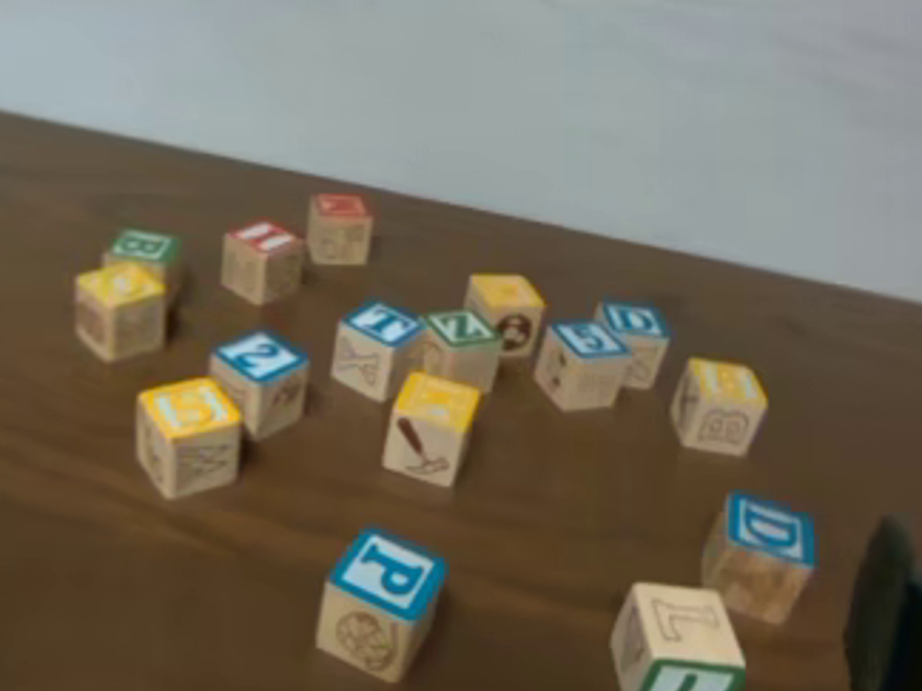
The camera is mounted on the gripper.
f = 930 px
* **the yellow-faced cube at (x=189, y=422) width (real):** 0.039 m.
* **grip width for the yellow-topped cube at (x=433, y=408):** 0.030 m.
* **width (the block at (x=385, y=584)):** 0.034 m.
* **3D distance between the block at (x=385, y=584) and the yellow-faced cube at (x=189, y=422):** 0.100 m.
